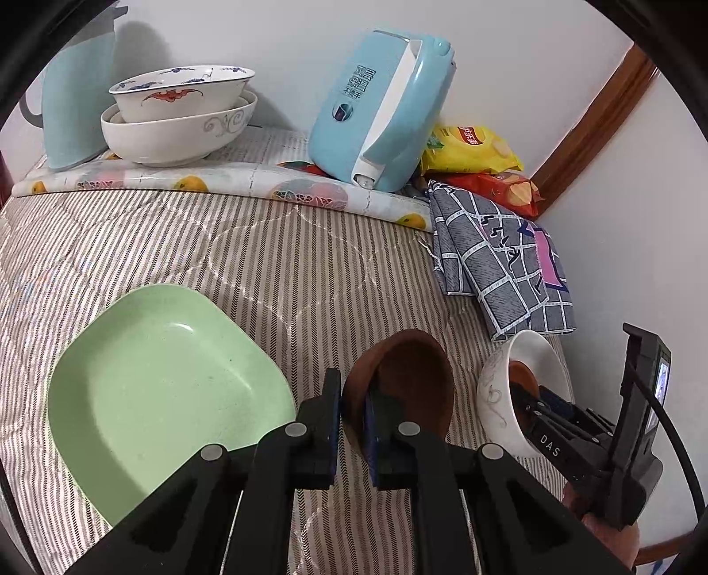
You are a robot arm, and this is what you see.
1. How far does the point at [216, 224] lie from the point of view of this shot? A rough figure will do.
22 cm.
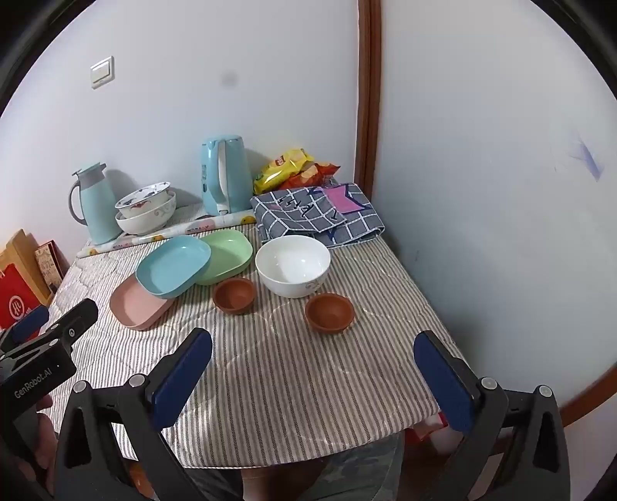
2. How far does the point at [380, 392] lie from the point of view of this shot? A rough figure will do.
27 cm.
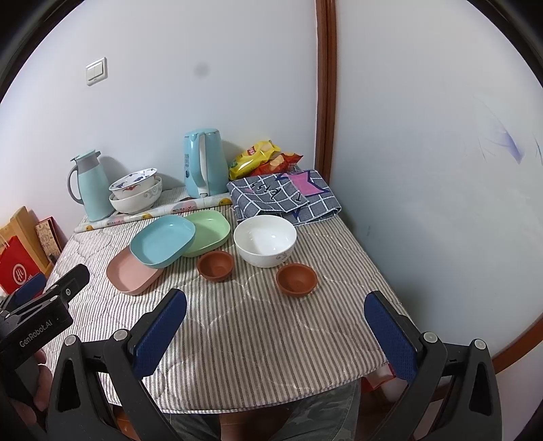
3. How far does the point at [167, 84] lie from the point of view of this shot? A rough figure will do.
49 cm.
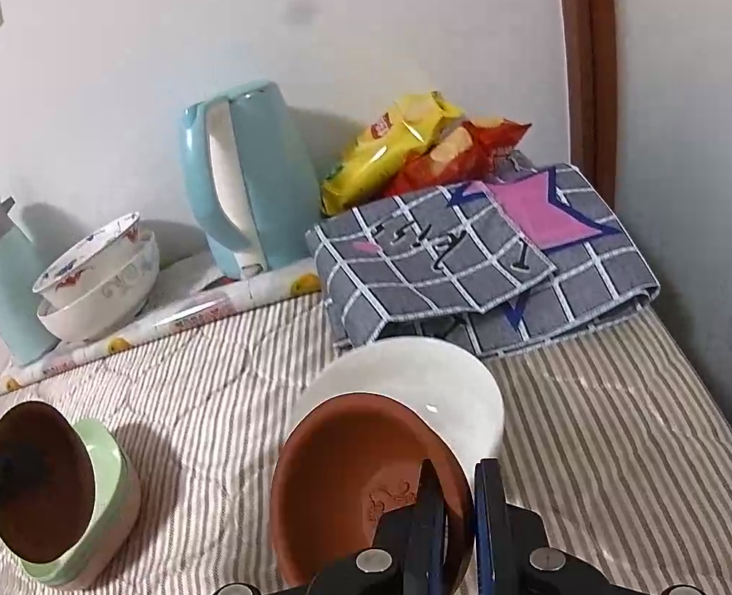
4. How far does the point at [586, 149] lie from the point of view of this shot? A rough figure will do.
54 cm.
